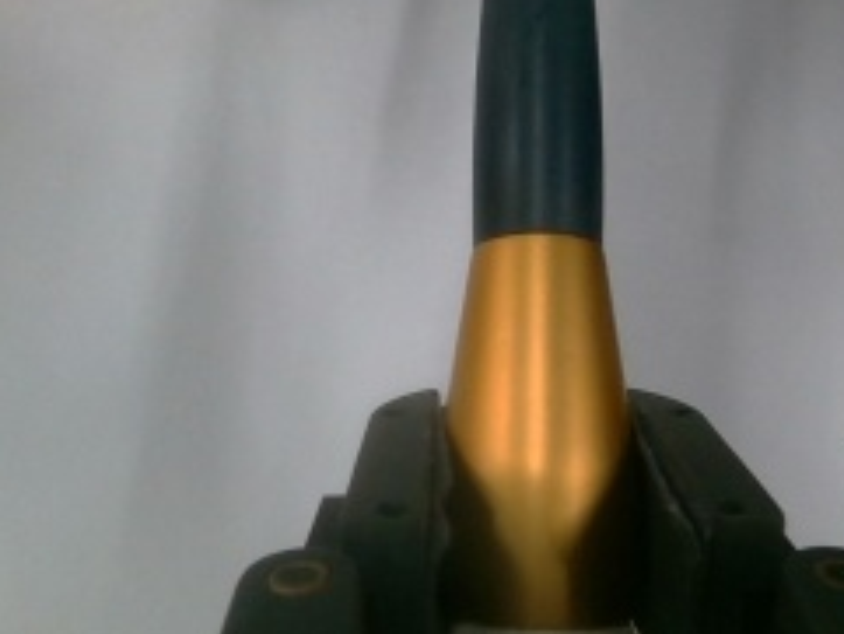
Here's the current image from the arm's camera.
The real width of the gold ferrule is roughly 1.9 centimeters.
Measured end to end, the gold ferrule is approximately 3.9 centimeters.
